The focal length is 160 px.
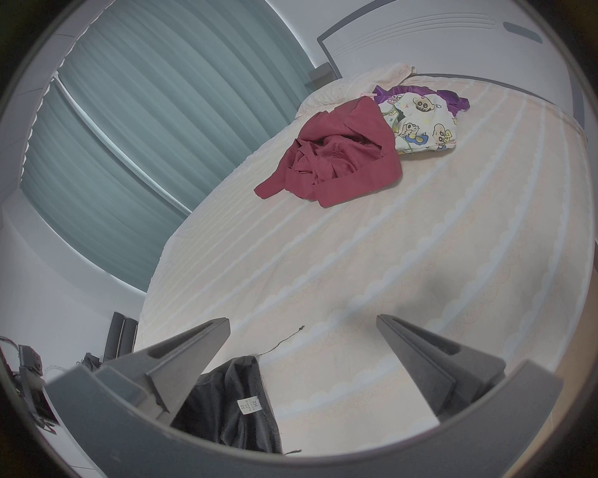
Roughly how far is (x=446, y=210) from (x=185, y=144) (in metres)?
1.651

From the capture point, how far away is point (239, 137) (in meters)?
1.214

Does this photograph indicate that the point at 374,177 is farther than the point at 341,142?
No

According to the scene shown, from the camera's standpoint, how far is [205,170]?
1.268 metres

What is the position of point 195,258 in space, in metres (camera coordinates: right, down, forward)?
(-0.391, 0.071, 0.544)

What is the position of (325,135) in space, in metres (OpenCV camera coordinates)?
(0.060, -0.238, 0.328)

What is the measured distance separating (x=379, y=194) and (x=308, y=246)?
0.147 metres

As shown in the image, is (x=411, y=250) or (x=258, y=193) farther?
(x=258, y=193)

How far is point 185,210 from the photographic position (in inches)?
54.95

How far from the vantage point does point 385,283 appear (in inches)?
6.75

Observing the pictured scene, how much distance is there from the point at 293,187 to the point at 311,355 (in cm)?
32.5

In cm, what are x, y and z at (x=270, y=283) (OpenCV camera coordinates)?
(-4.9, 7.6, 26.9)

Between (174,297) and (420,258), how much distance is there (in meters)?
0.692

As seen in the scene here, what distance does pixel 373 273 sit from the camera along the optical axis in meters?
0.186

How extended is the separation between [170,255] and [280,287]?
0.993 meters

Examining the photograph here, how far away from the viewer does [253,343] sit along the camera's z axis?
0.715 ft

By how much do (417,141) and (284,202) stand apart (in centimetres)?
30.9

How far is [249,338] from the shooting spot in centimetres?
22.7

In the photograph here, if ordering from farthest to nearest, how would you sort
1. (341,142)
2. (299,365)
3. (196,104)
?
(196,104), (341,142), (299,365)

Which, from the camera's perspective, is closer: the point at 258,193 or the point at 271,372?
the point at 271,372

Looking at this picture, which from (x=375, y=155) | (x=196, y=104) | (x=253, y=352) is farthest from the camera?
(x=196, y=104)

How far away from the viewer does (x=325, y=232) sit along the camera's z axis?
0.867 feet

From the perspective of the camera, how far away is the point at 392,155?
0.213 m
